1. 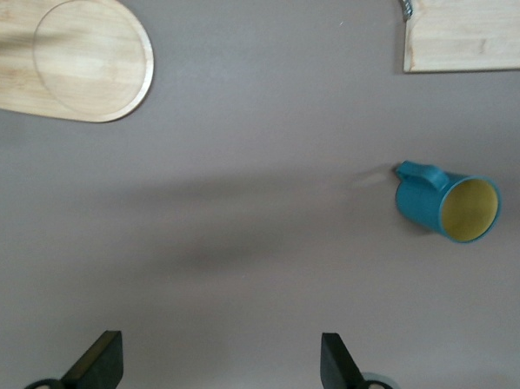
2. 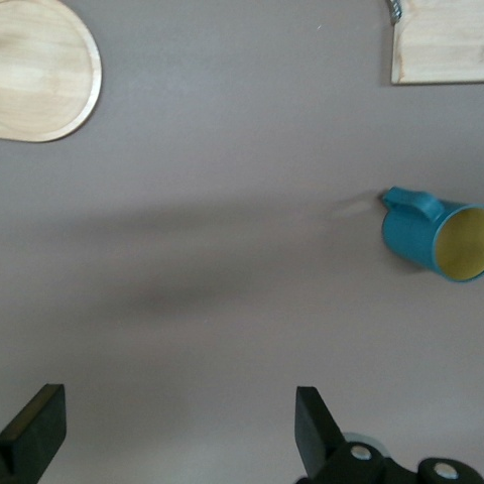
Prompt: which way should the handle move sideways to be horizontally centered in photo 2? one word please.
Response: Left.

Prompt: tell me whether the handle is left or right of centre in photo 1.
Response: Right.

